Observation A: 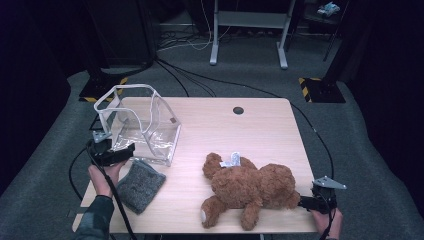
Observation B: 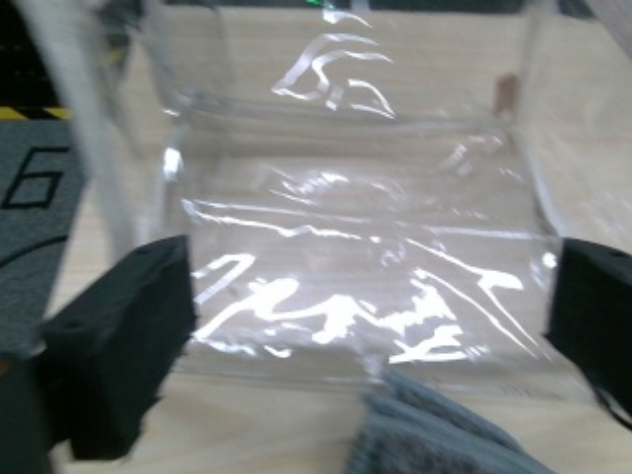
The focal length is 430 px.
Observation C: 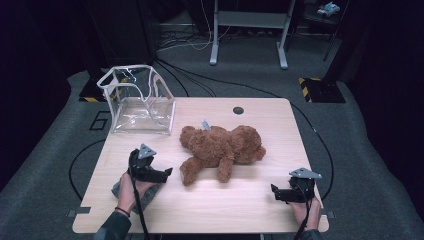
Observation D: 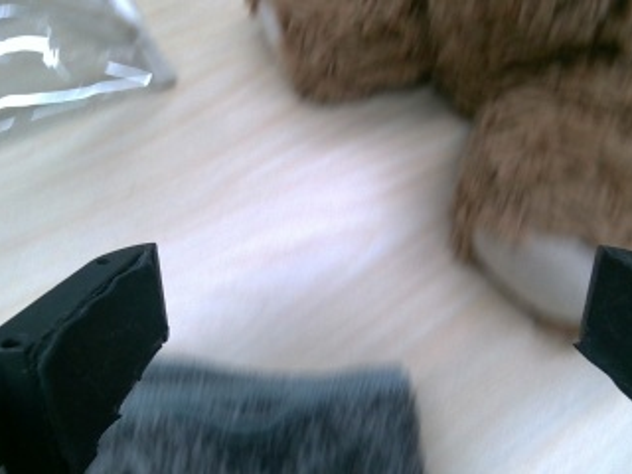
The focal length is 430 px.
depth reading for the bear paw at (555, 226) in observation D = 0.14 meters
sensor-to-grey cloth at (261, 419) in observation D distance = 0.15 meters
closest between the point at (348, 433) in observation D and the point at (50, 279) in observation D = The point at (348, 433) in observation D
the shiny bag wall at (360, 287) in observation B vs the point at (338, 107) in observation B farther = The point at (338, 107) in observation B
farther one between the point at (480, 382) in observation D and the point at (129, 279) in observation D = The point at (480, 382) in observation D
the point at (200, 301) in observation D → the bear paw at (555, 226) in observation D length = 0.14 meters
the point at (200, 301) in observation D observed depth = 0.18 meters
